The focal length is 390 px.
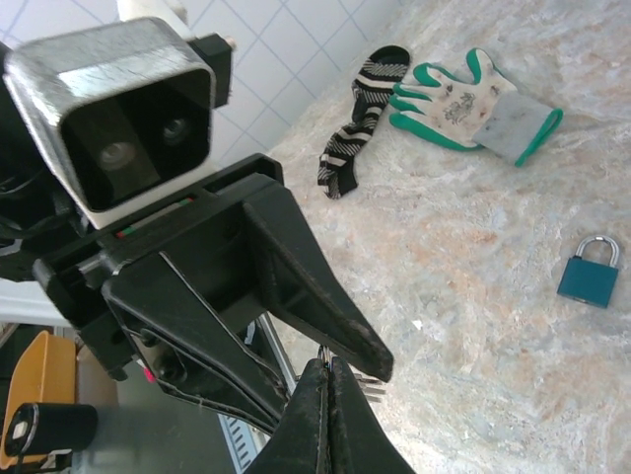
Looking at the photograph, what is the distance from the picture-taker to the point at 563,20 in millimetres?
446

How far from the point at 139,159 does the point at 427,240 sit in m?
0.38

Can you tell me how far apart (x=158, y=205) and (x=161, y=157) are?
1.33 inches

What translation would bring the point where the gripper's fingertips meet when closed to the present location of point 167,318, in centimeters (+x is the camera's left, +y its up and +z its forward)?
(4.8, 1.0, 2.2)

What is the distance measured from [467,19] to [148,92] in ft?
1.87

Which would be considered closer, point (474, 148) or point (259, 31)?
point (474, 148)

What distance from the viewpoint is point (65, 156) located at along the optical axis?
0.309 feet

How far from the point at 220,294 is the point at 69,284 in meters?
0.06

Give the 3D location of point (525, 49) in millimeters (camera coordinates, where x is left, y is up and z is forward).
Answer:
(-249, 227, 461)

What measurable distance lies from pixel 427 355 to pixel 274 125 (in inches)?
20.22

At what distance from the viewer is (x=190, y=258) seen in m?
0.14

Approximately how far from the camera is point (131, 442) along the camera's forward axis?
0.62m

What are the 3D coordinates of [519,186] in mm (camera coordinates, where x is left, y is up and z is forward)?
(-211, 54, 405)

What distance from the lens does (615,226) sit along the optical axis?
1.117ft

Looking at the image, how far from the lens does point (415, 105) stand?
50.3cm

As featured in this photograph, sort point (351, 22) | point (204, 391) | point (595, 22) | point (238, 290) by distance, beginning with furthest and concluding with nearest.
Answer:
point (351, 22) → point (595, 22) → point (238, 290) → point (204, 391)

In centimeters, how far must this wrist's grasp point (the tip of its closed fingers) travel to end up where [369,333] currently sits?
3.7

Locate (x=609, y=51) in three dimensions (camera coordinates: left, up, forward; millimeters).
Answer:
(-305, 194, 400)

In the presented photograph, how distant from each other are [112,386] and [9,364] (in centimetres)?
71.1

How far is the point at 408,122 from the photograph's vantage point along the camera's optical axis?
0.51 metres

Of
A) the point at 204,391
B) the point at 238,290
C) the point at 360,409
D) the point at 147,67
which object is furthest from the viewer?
the point at 238,290

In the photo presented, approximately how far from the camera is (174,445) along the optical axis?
566 mm

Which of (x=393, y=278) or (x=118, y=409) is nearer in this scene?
(x=393, y=278)

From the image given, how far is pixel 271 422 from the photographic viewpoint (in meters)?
0.12

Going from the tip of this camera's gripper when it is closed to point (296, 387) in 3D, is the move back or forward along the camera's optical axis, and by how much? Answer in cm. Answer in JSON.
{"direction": "back", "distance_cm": 1.9}

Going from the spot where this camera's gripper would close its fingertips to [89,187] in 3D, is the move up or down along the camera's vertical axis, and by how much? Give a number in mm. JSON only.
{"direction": "up", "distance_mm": 49}
